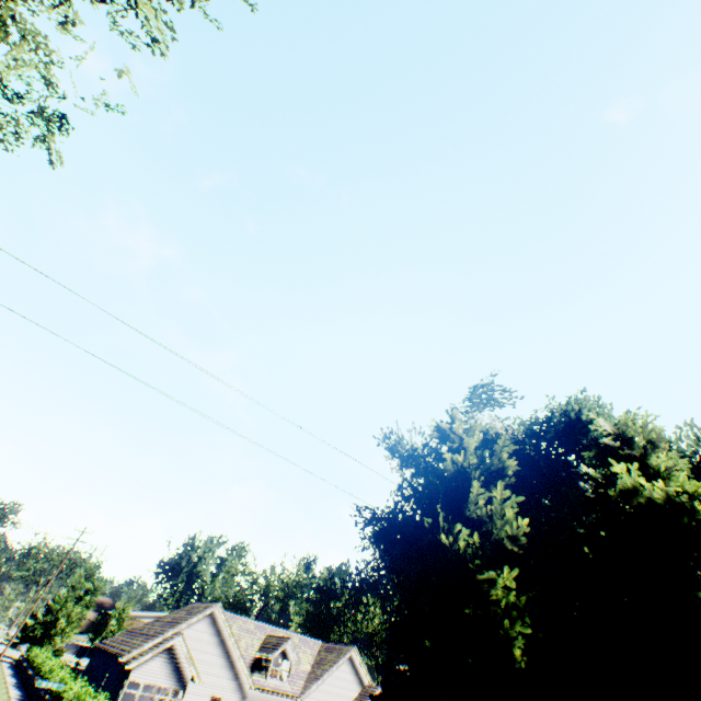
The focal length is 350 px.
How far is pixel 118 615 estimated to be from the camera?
149ft

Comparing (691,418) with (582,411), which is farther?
(582,411)

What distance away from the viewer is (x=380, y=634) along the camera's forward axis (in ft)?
208

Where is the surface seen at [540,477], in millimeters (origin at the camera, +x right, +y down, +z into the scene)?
(6138, 4086, 11320)

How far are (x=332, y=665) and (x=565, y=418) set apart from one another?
3538 cm

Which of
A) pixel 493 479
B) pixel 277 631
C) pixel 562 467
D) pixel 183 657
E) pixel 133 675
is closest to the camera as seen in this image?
pixel 493 479

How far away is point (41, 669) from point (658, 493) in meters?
48.6

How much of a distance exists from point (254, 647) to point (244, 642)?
1.04 meters

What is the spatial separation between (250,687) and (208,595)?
5973cm

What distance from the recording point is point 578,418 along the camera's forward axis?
11.3m

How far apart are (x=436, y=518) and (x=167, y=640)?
92.4ft

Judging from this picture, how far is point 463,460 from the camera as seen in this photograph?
8695 mm

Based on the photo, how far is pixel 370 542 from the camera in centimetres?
1404

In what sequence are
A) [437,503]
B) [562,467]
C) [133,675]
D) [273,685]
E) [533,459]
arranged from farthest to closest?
[273,685], [133,675], [533,459], [562,467], [437,503]

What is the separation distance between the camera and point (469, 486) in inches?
334

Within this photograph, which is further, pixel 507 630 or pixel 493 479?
pixel 493 479

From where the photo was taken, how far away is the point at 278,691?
28.9m

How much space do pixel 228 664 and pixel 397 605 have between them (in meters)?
23.0

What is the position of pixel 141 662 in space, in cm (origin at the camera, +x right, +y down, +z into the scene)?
(-1419, 2120, 2384)

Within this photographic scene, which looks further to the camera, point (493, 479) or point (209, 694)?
point (209, 694)

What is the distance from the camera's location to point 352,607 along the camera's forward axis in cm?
6750

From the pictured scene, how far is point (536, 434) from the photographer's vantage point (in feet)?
39.9

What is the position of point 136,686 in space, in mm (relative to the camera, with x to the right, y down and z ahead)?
(-18872, 29587, 30891)
